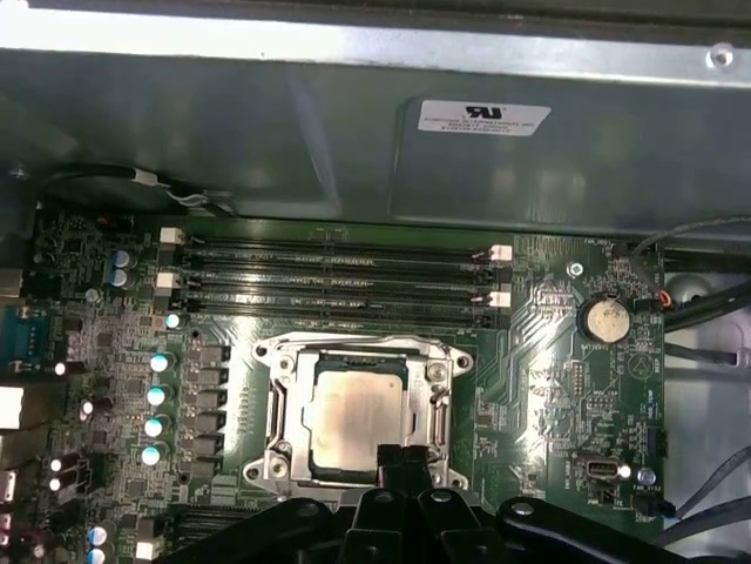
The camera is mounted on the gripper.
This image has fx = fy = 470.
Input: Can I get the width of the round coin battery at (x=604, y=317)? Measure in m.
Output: Around 0.024 meters.
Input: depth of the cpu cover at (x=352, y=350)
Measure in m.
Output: Around 0.215 meters.
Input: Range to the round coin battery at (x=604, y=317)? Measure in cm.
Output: Around 21.5 centimeters.
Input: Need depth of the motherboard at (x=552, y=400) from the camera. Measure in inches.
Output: Around 8.5 inches.
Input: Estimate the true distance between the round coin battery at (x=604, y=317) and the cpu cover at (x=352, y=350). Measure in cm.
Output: Around 11.8 centimeters.
